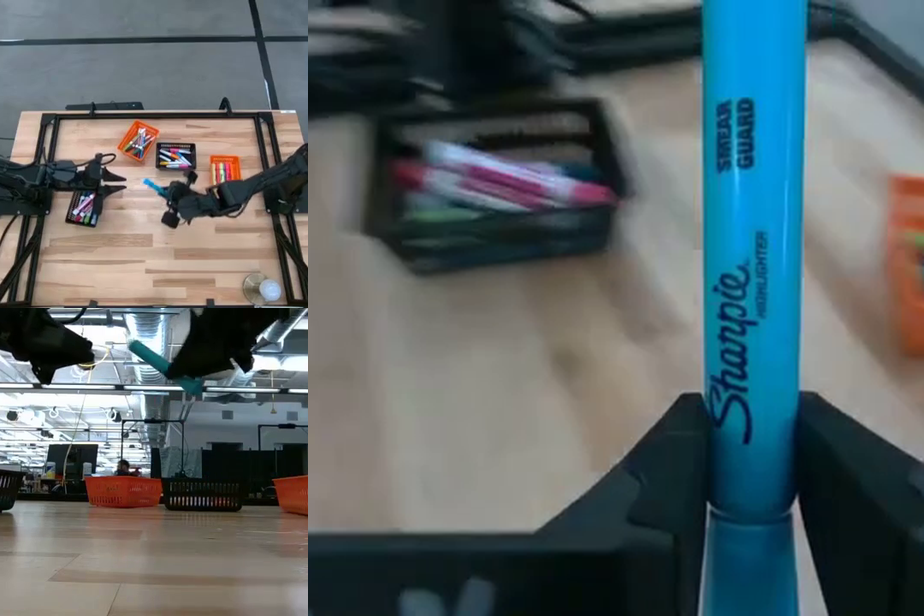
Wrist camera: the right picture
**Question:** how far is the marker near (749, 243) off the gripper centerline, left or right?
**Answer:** left by 2 mm

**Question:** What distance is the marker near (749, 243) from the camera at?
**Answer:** 88 mm

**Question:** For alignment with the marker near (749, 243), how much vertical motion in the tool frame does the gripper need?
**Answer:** up by 35 mm

